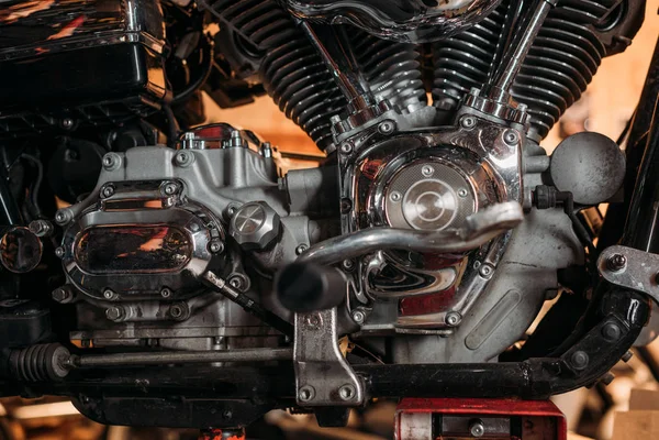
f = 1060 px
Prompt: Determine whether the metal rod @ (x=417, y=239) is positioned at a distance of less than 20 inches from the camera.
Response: No.

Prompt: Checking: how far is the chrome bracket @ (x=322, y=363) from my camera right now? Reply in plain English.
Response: That's 43 inches.

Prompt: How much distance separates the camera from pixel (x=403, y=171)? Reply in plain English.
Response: It's 44 inches away.

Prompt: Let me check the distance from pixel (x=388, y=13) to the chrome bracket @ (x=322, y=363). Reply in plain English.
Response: About 14 inches.

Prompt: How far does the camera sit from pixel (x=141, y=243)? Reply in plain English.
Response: 46 inches, roughly.

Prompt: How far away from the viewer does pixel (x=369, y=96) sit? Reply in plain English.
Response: About 45 inches from the camera.

